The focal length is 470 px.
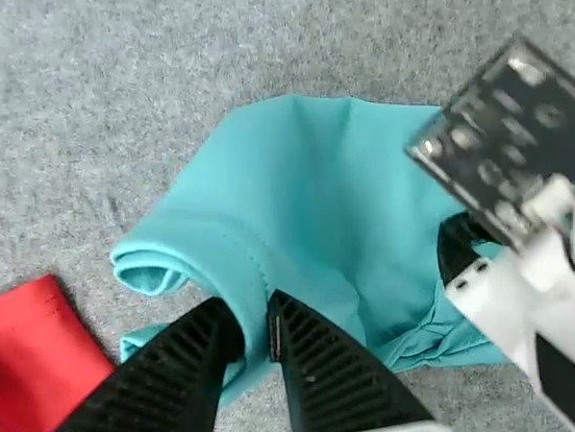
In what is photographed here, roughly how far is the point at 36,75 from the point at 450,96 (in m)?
0.203

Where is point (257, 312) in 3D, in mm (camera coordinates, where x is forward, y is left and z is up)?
(127, 8, -26)

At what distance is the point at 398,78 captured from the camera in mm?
238

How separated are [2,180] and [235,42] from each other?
0.437ft

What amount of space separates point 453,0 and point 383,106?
6.3 centimetres

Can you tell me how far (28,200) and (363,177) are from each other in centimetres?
16.5

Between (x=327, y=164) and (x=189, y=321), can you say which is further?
(x=327, y=164)

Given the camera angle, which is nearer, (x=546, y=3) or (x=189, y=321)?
(x=189, y=321)

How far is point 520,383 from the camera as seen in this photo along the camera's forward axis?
0.259 metres

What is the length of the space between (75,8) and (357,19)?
0.443ft

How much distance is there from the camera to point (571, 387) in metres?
0.121

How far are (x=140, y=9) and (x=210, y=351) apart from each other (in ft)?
0.608

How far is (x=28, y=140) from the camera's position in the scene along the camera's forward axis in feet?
0.755

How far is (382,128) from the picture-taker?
22.8cm

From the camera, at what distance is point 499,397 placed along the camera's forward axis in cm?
26.0

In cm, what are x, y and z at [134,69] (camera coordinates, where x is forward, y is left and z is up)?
(22.9, 7.4, 7.1)

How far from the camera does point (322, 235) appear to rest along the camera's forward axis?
0.223 meters

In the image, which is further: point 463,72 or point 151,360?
point 463,72

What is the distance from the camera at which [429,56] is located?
0.238 metres

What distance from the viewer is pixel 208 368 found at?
0.098 metres

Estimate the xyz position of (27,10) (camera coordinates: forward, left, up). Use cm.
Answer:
(22.4, 12.4, 9.7)
